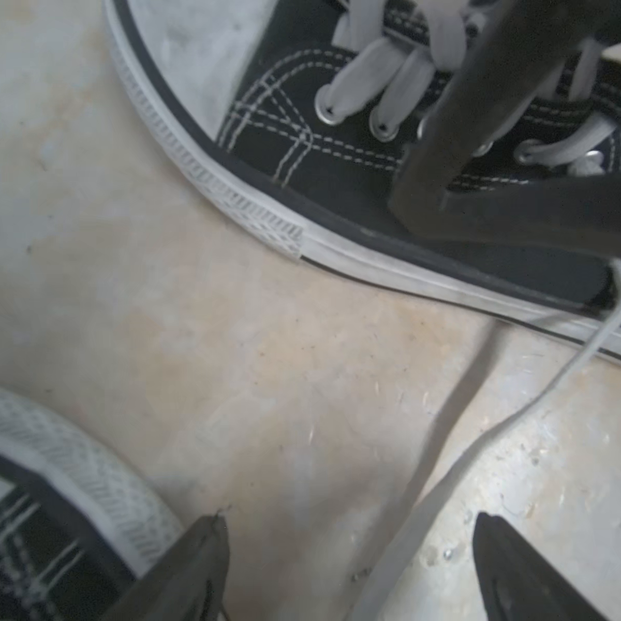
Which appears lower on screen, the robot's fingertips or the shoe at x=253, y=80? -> the robot's fingertips
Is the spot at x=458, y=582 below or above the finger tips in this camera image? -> below
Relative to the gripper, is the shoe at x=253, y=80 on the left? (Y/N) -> Y
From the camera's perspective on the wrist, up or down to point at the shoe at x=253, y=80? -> up
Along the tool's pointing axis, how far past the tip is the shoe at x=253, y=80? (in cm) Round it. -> 5
